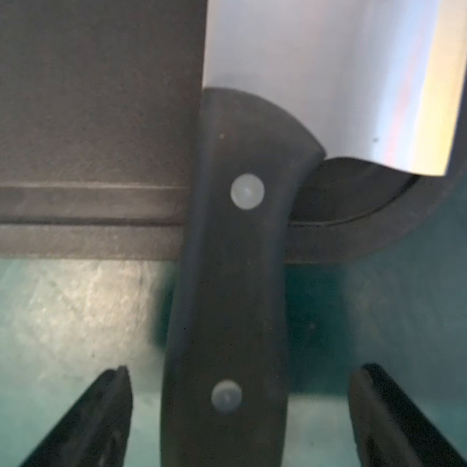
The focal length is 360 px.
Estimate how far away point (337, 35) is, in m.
0.09
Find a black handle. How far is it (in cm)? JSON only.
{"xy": [223, 392], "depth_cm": 8.6}
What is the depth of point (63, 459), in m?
0.07
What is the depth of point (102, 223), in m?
0.11
